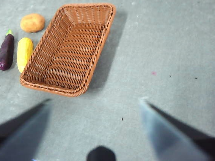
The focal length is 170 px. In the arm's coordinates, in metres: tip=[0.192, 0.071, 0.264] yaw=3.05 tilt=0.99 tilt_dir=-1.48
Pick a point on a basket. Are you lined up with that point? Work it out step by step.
Basket: at (70, 47)
Spot straight below the gripper: (132, 153)
Offset right in the image: about -0.153 m
Offset up in the image: about 0.286 m
Image right, in the arm's axes = (cos(yaw), sin(yaw)) = (cos(3.05), sin(3.05)) = (-0.996, 0.091)
Image up, in the arm's axes = (-sin(yaw), cos(yaw)) = (-0.091, -0.996)
Move = offset right * image right + offset up * image up = -0.153 * (-0.996, 0.091) + 0.286 * (-0.091, -0.996) = (0.126, -0.299) m
Target = tip + move = (0.192, 0.071) + (0.126, -0.299) = (0.318, -0.228) m
Length of the move = sqrt(0.126^2 + (-0.299)^2) = 0.324 m
Lined up (within 0.02 m)? 0.324 >= 0.02, so no
